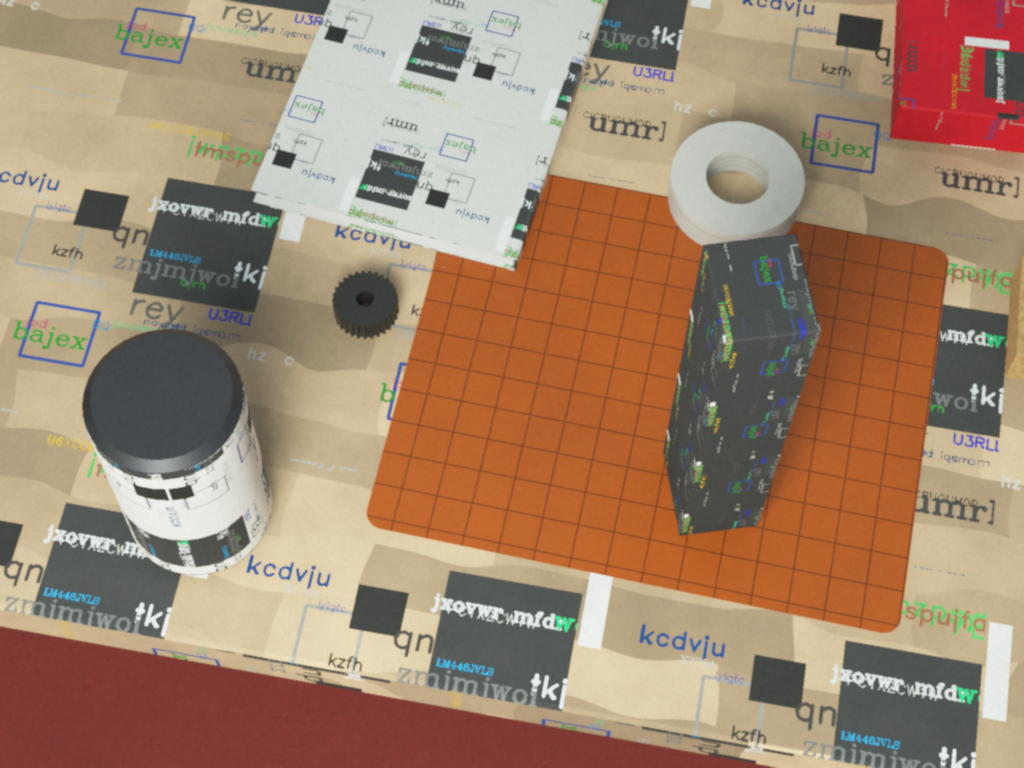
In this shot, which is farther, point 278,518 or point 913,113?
point 913,113

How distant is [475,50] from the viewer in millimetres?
994

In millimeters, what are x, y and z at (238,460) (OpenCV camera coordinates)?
(-114, 32, 800)

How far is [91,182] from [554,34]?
25.1cm

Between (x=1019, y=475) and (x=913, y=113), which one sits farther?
(x=913, y=113)

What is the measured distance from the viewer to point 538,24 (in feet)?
3.288

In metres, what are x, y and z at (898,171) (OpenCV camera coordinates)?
(0.198, -0.109, 0.978)

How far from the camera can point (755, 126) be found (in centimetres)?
96.6

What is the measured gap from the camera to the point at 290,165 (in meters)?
0.961

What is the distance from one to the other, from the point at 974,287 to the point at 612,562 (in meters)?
0.235

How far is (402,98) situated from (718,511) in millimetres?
278

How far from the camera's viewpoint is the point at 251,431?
81.1cm

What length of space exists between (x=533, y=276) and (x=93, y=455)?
23.0 cm

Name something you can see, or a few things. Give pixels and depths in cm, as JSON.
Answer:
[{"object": "gear", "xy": [371, 314], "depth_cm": 92.4}]

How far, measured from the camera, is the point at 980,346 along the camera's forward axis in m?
0.933

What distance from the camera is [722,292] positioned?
72.4cm

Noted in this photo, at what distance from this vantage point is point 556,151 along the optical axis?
97.9 cm
